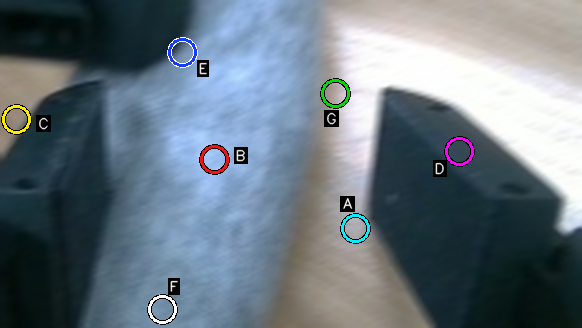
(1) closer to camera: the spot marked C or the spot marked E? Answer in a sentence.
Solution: The nearer one is the spot marked E.
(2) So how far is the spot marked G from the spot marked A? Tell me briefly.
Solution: Best guess: 1.1 inches.
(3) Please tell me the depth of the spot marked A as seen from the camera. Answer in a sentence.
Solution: The camera is 4.5 inches from the spot marked A.
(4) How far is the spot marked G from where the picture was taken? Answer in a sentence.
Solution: The spot marked G sits about 5.0 inches away.
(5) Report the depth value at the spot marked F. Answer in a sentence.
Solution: The camera is 3.2 inches from the spot marked F.
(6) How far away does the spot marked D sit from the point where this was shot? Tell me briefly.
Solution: 3.1 inches or so.
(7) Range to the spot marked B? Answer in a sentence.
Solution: It's about 3.6 inches away.
